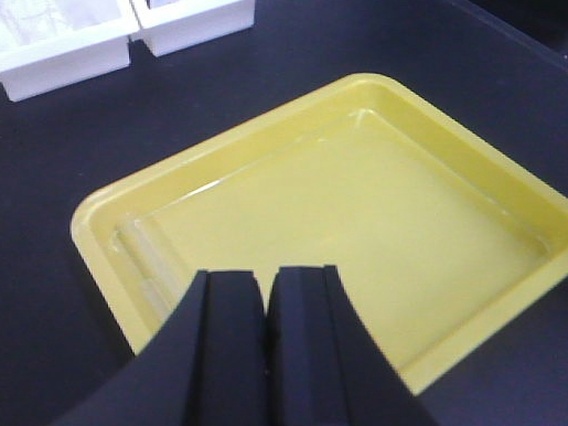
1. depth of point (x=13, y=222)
17.8 inches.
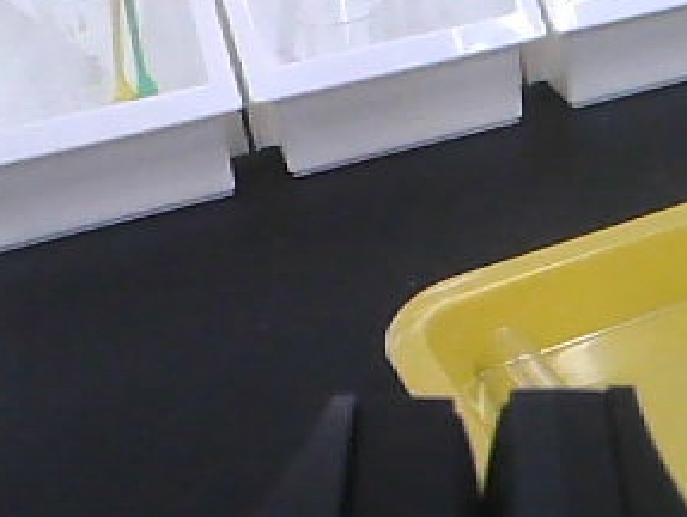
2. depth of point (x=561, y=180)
22.3 inches.
